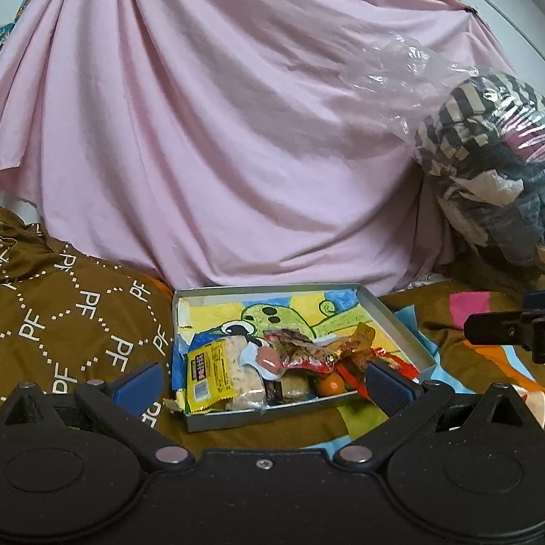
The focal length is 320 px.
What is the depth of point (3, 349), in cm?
22.7
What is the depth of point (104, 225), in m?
0.450
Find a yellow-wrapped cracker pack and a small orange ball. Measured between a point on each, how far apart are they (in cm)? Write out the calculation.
Yellow-wrapped cracker pack: at (215, 373), depth ≈ 32.8 cm
Small orange ball: at (330, 383), depth ≈ 35.8 cm
Offset across the image ≈ 13.4 cm
Depth offset = 35.8 - 32.8 = 3.0 cm
Distance = √(offset across the image² + depth offset²) = √(13.4² + 3.0²) = 13.7 cm
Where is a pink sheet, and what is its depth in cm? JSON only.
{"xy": [219, 146], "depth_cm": 48.4}
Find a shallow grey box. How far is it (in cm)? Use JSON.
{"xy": [402, 331], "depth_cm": 47.1}
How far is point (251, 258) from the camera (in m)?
0.525
